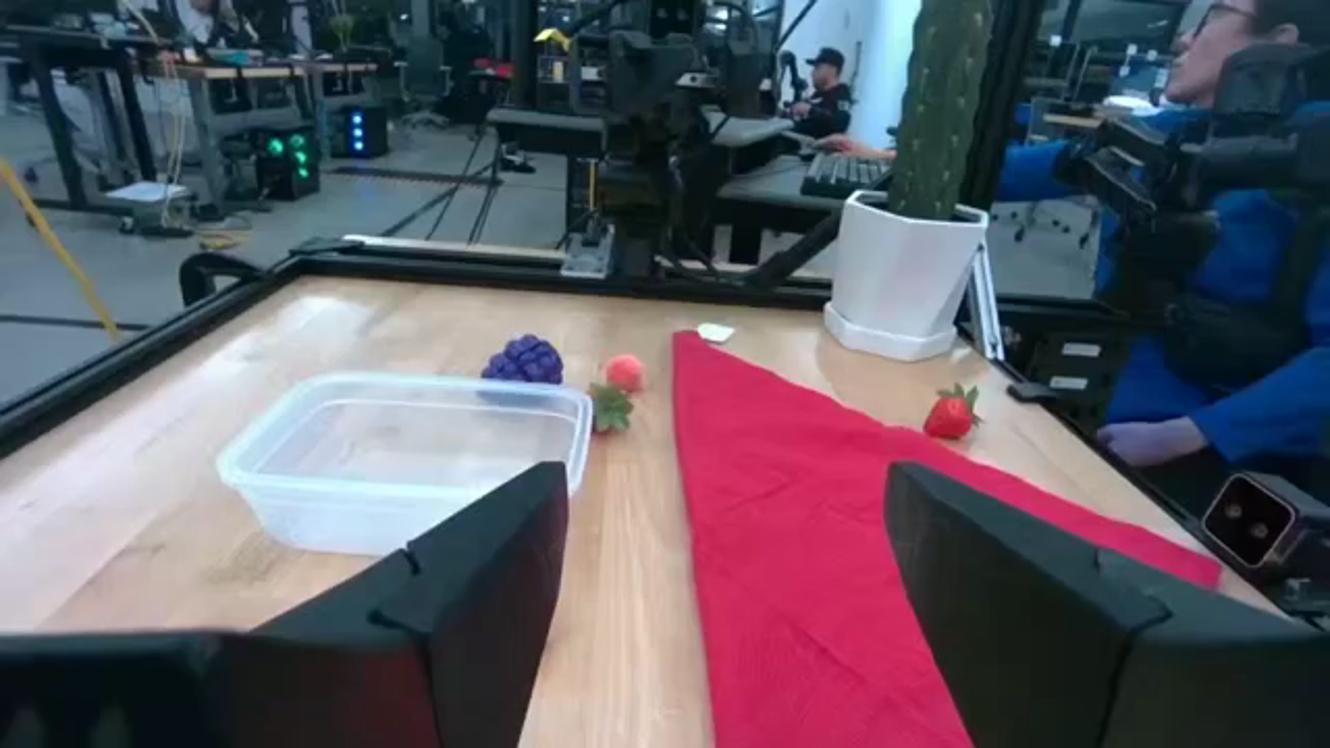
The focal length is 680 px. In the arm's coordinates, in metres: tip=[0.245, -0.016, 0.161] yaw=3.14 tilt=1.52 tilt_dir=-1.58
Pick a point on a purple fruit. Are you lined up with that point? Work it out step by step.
Purple fruit: pixel (528, 362)
Spot straight below the gripper: below the picture
Offset right in the picture ≈ -0.101 m
Offset up in the picture ≈ 0.352 m
Picture right, in the arm's axes = (cos(yaw), sin(yaw)) = (cos(3.14), sin(3.14)) = (-1.000, 0.002)
Picture up, in the arm's axes = (-sin(yaw), cos(yaw)) = (-0.002, -1.000)
Move = offset right × picture right + offset up × picture up = -0.101 × (-1.000, 0.002) + 0.352 × (-0.002, -1.000) = (0.100, -0.352) m
Goal = tip + move = (0.245, -0.016) + (0.100, -0.352) = (0.345, -0.368) m
Length of the move = √(0.100² + (-0.352)²) = 0.366 m
Lined up (within 0.02 m)? 0.366 ≥ 0.02, so no
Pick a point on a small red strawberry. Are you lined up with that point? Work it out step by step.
Small red strawberry: pixel (952, 418)
Spot straight below the gripper: below the picture
Offset right in the picture ≈ 0.216 m
Offset up in the picture ≈ 0.362 m
Picture right, in the arm's axes = (cos(yaw), sin(yaw)) = (cos(3.14), sin(3.14)) = (-1.000, 0.002)
Picture up, in the arm's axes = (-sin(yaw), cos(yaw)) = (-0.002, -1.000)
Move = offset right × picture right + offset up × picture up = 0.216 × (-1.000, 0.002) + 0.362 × (-0.002, -1.000) = (-0.217, -0.362) m
Goal = tip + move = (0.245, -0.016) + (-0.217, -0.362) = (0.028, -0.378) m
Length of the move = √((-0.217)² + (-0.362)²) = 0.422 m
Lined up (within 0.02 m)? 0.422 ≥ 0.02, so no
